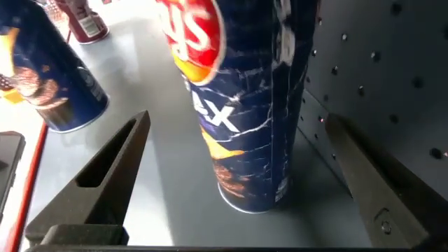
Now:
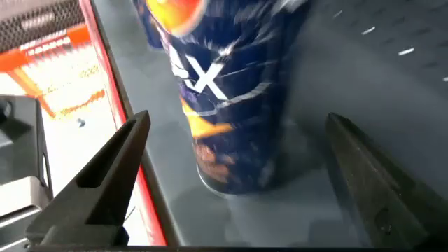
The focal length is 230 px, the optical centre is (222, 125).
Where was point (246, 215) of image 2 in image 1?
out of view
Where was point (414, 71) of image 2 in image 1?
[323, 158]
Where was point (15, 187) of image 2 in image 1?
out of view
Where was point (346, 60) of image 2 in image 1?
hidden
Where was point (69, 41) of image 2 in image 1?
hidden
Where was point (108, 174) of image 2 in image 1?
on the gripper
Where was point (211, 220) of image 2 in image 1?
out of view
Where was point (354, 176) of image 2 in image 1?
on the gripper
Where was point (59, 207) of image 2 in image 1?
on the gripper
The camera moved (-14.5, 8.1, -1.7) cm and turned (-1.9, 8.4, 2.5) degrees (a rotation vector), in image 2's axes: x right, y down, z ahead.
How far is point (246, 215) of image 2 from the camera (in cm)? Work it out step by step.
Match in image 1: out of view, so can't triangulate
Estimated depth ~ 18.2 cm
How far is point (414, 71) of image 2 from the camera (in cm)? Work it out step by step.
Match in image 1: (323, 158)
Lens distortion: small
With the camera's turn undone = (323, 158) rotated by (1.9, -8.4, -2.5) degrees = (286, 145)
Disparity in x = 286 - 414 = -128 px
Pixels from centre = 286 - 222 = 64 px
Depth = (focal length * move right - pixels from centre * move ahead) / disparity = (230 * (-14.5) - 64 * (-1.7)) / (-128) = (-3335 - (-108.8)) / (-128) = -3226.2 / (-128) = 25.2 cm
